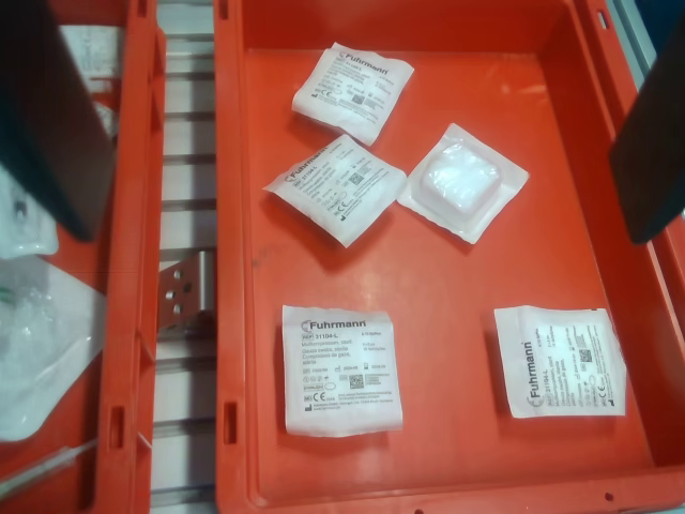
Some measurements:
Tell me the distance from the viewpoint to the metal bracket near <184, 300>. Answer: The metal bracket near <184, 300> sits about 41 cm away.
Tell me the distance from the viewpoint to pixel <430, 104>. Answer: Pixel <430, 104> sits about 54 cm away.
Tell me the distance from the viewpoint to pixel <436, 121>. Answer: Pixel <436, 121> sits about 53 cm away.
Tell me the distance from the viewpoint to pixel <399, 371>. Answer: Pixel <399, 371> sits about 44 cm away.
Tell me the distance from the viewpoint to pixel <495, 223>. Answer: Pixel <495, 223> sits about 50 cm away.
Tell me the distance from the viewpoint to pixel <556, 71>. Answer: Pixel <556, 71> sits about 55 cm away.
